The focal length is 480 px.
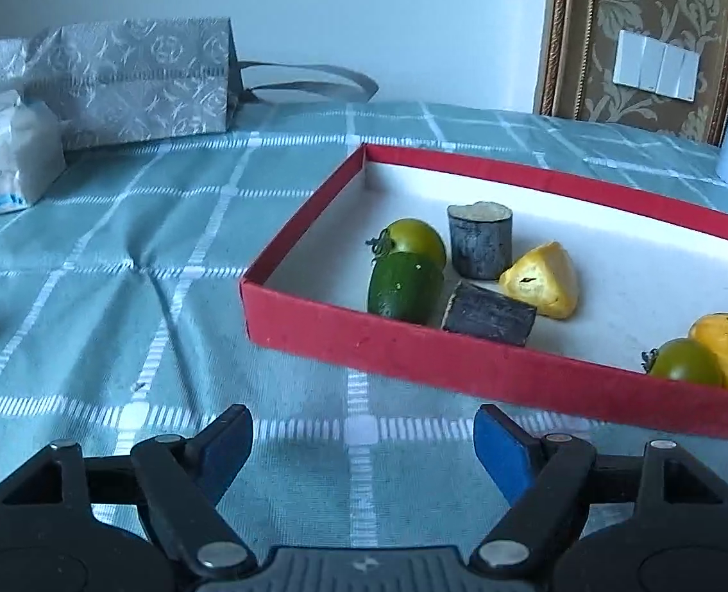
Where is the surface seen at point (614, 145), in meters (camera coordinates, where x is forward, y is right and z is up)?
(0.505, 0.303, 0.182)

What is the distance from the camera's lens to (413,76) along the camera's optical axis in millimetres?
673

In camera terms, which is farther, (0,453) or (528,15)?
(528,15)

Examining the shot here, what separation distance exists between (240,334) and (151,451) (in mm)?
129

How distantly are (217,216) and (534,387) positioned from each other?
23.0cm

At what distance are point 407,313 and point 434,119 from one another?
14.85 inches

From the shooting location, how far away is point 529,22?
0.601 metres

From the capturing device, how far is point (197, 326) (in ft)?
0.719

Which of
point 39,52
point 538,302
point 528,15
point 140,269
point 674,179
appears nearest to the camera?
point 538,302

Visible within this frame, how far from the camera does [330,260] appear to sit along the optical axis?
10.36 inches

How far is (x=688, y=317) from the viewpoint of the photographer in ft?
0.774

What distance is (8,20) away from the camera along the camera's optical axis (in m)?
0.549

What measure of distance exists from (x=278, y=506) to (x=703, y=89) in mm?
897

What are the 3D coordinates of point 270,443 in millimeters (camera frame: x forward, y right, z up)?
(170, -35, -55)

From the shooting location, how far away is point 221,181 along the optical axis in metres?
0.356

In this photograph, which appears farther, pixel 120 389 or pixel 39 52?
pixel 39 52

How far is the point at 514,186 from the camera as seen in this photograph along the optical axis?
32.1 cm

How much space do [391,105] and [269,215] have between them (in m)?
0.311

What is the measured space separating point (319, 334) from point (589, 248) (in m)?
0.197

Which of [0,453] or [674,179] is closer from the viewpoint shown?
[0,453]

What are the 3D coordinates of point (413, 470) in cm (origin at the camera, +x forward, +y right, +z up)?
(16.4, 1.8, -6.2)

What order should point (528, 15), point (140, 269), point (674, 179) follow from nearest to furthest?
point (140, 269) < point (674, 179) < point (528, 15)

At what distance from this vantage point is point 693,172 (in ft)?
1.527
